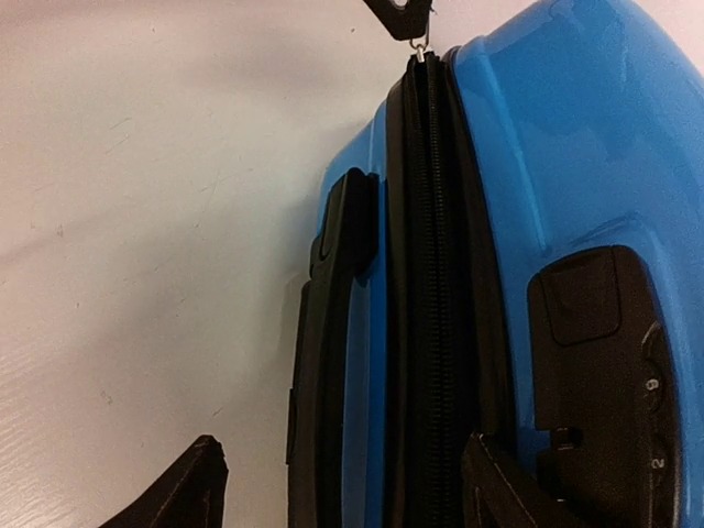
The combination lock at pixel (x=600, y=363) sideways from the fingers: how far? Answer: 6.5 cm to the right
How do I reposition the tool tip sideways and up or down so it's aimed at the side handle at pixel (x=336, y=330)? Answer: 0.2 cm to the left / 0.9 cm up
Checking: how far is the side handle at pixel (x=336, y=330) from my camera right now? Answer: approximately 13.1 cm
How far away from the viewer does the combination lock at pixel (x=600, y=363) sit? Answer: approximately 7.8 cm
